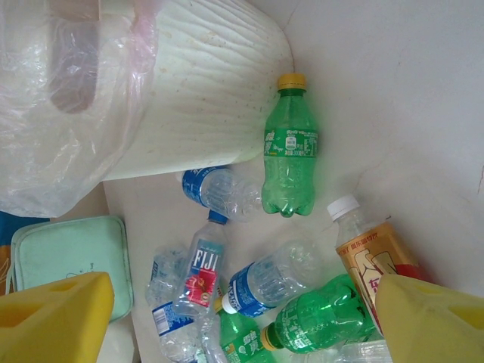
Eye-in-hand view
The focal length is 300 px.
- Someone sharing the camera's viewpoint is told to glance toward the white cap near (346, 203). With 12 o'clock straight ahead, should they glance nearer 3 o'clock or 9 o'clock?
- 3 o'clock
- If the camera turned away from the white cap near (346, 203) by mistake, from which edge of the view would the white cap near (346, 203) leave, left or right?
- right
- Suppose the image were accidentally flipped top-to-bottom. On which side of centre would the green bottle near (328, 315) then be, right or left?
- right
- If you read the image row by row starting at the bottom edge, which of the green bottle near (328, 315) or the white cap near (346, 203) comes up first?
- the green bottle
